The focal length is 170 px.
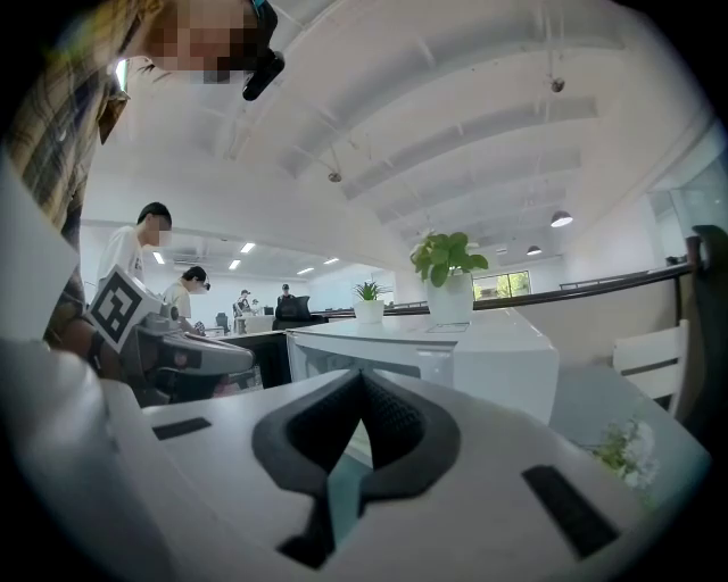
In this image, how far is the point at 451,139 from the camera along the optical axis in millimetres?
2177

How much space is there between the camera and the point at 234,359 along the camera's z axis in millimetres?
154

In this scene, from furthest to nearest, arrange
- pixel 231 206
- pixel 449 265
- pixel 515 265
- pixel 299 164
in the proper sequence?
1. pixel 515 265
2. pixel 299 164
3. pixel 231 206
4. pixel 449 265

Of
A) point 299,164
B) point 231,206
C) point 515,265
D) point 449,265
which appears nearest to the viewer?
point 449,265

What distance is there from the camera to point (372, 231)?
14.320 ft

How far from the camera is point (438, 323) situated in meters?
0.236

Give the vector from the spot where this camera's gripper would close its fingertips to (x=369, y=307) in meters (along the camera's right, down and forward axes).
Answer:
(0.015, -0.010, 0.245)

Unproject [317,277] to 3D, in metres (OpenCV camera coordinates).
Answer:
(-1.459, -0.279, 5.197)

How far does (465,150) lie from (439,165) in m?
0.563

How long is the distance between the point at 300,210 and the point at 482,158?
352.9 cm

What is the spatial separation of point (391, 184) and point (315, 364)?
3853 millimetres

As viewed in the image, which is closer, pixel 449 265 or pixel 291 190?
pixel 449 265

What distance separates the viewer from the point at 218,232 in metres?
1.934

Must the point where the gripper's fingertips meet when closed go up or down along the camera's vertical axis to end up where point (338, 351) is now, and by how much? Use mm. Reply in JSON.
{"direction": "down", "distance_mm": 48}

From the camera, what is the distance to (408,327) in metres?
0.249

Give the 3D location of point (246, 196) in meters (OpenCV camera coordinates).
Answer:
(-1.872, -1.435, 2.203)

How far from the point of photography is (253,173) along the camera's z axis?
2.247 m

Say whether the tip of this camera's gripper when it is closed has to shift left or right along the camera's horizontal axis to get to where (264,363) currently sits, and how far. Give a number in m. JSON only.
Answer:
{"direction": "left", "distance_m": 0.200}

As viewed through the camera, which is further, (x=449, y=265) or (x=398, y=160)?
(x=398, y=160)

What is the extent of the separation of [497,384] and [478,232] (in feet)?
16.515

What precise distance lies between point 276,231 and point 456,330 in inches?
119.35

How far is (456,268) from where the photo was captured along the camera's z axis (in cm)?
20.9

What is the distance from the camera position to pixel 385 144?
95.04 inches

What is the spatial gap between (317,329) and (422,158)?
11.709 ft

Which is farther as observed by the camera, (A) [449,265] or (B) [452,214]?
(B) [452,214]

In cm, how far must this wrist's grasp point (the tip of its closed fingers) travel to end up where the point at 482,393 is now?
10.7

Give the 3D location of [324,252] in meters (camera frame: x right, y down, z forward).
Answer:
(-0.796, -0.674, 3.306)
